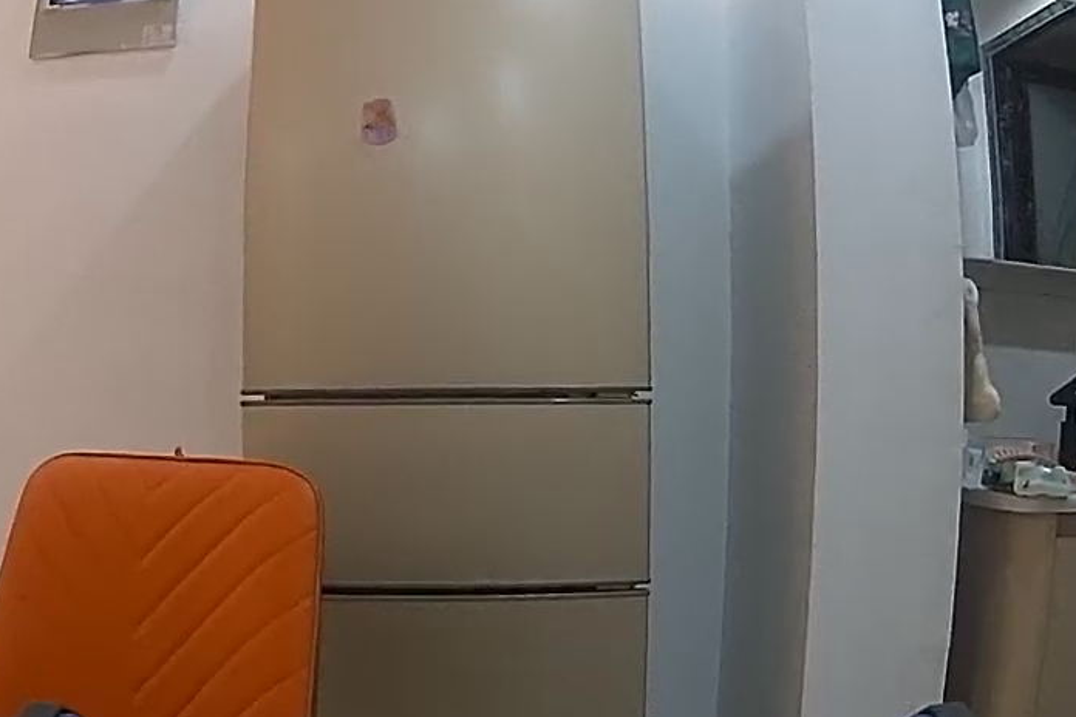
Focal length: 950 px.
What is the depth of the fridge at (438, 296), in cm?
121.8
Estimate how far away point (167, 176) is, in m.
1.674
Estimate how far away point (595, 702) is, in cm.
120.7
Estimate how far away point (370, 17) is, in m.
1.171
